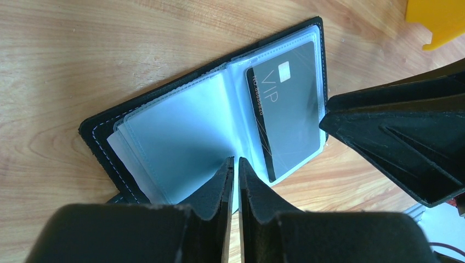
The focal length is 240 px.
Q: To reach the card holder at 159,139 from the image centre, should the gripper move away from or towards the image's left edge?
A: Towards.
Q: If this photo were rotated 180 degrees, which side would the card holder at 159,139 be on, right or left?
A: Right.
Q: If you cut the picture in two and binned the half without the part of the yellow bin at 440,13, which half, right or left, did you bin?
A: Left.
